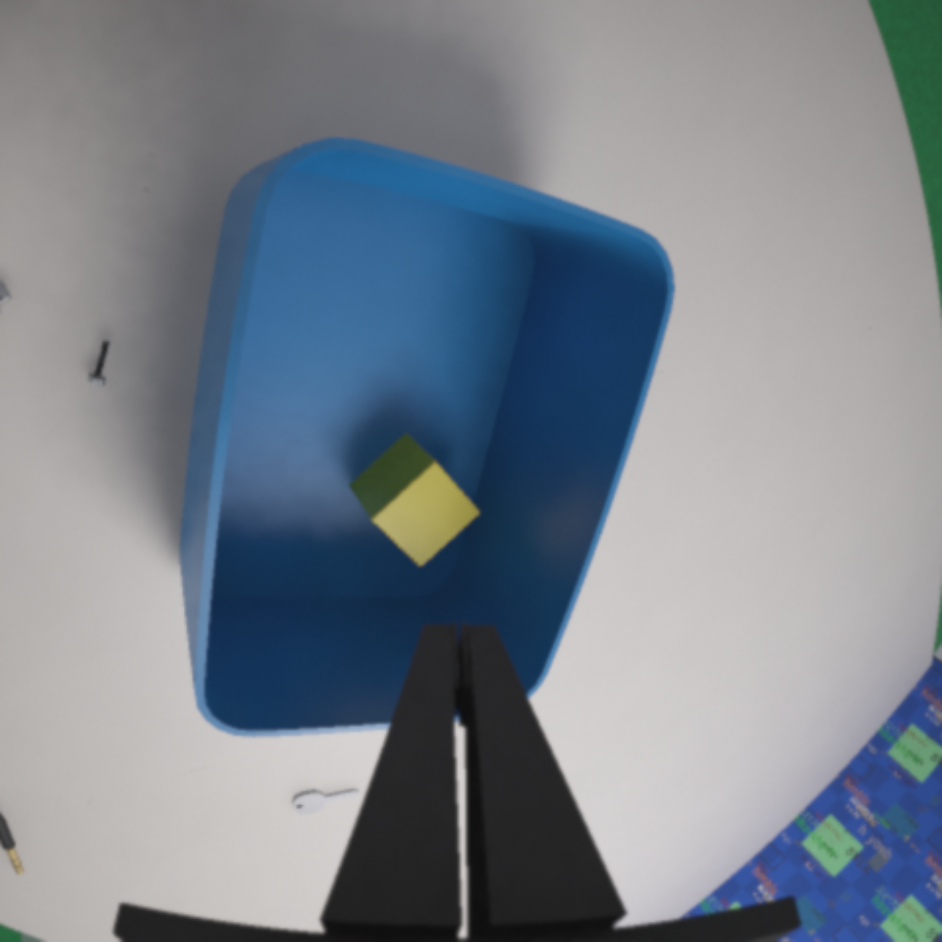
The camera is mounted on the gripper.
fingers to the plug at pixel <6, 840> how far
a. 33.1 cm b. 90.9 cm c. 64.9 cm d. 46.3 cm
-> a
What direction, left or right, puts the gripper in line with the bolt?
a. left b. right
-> a
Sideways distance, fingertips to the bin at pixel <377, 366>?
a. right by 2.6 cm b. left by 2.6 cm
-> b
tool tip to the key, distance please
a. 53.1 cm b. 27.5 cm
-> b
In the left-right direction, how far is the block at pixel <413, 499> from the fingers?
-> left by 1.1 cm
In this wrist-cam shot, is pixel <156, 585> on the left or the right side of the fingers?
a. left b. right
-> a
